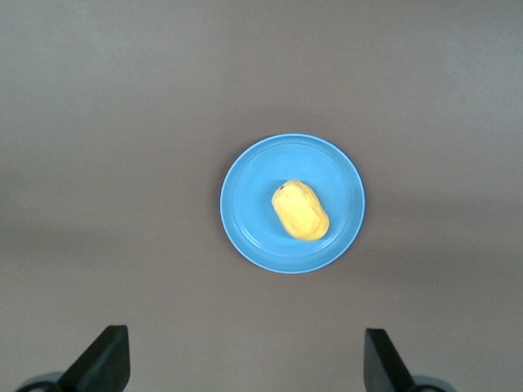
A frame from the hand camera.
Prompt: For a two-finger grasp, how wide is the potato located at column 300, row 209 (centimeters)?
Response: about 5.7cm

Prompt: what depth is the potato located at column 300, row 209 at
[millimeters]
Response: about 520mm

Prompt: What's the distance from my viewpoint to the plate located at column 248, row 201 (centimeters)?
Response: about 56.5cm

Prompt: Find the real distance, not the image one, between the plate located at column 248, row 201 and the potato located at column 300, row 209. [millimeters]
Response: about 84mm

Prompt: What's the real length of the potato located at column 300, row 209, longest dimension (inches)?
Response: about 3.4in

